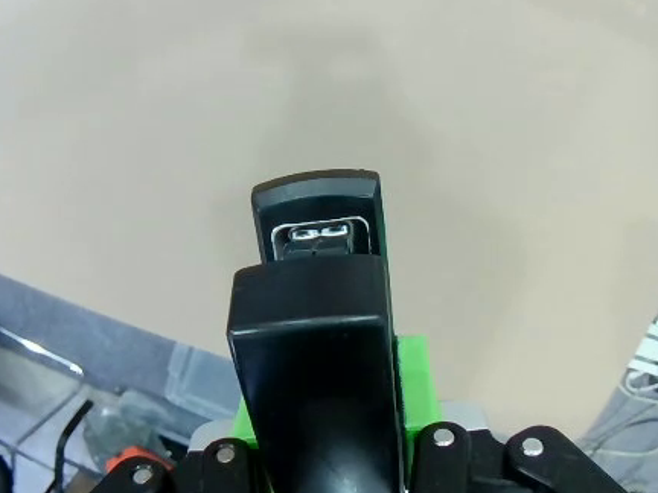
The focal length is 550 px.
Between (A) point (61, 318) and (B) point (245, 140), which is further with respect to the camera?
(A) point (61, 318)

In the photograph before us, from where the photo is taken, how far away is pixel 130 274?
427 mm

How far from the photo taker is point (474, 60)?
354 mm

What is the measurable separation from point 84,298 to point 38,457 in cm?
167.2

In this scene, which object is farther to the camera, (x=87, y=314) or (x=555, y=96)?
(x=87, y=314)

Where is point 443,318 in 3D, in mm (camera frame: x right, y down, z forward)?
(90, 56, 422)

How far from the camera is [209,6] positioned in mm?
351

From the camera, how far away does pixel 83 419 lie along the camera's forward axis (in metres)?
1.531

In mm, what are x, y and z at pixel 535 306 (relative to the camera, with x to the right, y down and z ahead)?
(162, 48, 414)

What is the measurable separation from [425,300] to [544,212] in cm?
11.2

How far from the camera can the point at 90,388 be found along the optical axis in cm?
158.3

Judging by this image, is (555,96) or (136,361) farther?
(136,361)

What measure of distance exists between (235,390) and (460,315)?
122.5 cm

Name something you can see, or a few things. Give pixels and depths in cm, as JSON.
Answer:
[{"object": "black stapler", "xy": [317, 372], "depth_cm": 9.5}]

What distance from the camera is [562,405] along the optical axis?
0.444 meters

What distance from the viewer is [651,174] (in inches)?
14.60

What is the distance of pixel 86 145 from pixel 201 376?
1.231 m

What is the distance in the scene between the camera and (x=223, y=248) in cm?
41.3
